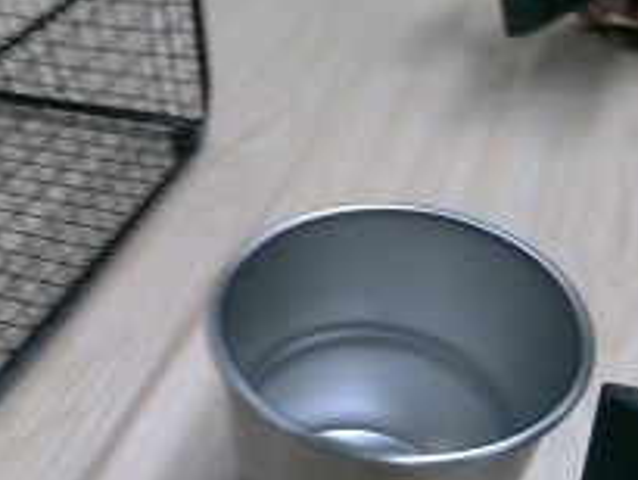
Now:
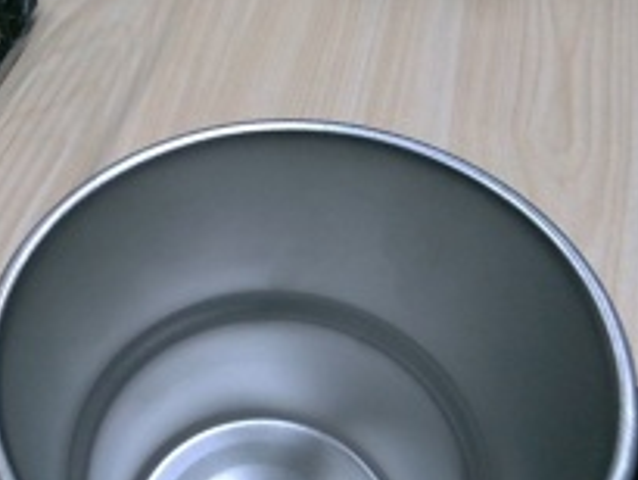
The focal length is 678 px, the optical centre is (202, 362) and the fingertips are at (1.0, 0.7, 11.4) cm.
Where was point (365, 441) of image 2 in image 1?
[431, 447]
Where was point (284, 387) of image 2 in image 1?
[378, 393]
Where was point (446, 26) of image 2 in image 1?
[526, 164]
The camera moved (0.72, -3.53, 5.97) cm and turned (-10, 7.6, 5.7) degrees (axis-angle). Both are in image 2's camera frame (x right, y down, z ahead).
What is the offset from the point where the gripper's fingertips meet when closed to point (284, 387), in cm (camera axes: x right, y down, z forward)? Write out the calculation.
Match in image 1: (378, 393)
Lens distortion: small
Corrected for the turn = (378, 393) rotated by (10, -7.6, -5.7) degrees = (282, 262)
Shift in y = 262 − 387 = -125 px
Pixels from centre = 262 − 362 = -100 px
Depth = (focal length × move down − pixels from centre × move ahead) ÷ shift = (678 × (-3.53) − (-100) × 5.97) ÷ (-125) = (-2393.34 − (-597)) ÷ (-125) = -1796.34 ÷ (-125) = 14.4 cm
Right of the camera = (x − centre x) × depth ÷ focal length = (284 − 202) × 14.4 ÷ 678 = 1.7 cm
Down from the camera = (y − centre y) × depth ÷ focal length = (387 − 362) × 14.4 ÷ 678 = 0.5 cm
Offset = (right, down, depth) − fingertips = (1.7, 0.5, 14.4) − (1.0, 0.7, 11.4) = (0.7, -0.2, 3.0) cm
Between the fingers? no
